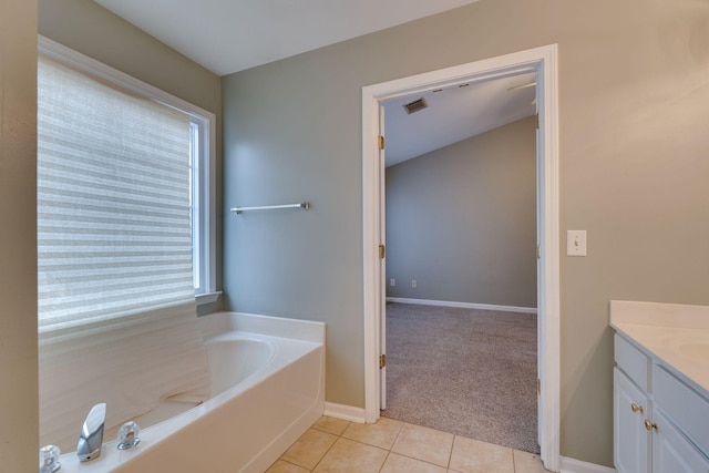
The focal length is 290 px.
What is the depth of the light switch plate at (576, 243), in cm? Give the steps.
Opposite edges: (576, 230), (576, 256)
Actual size: about 12.5 cm
Apparent size = 256 - 230 = 26 px
Depth = focal length * actual size / apparent size = 290 * 12.5 / 26 = 139.4 cm
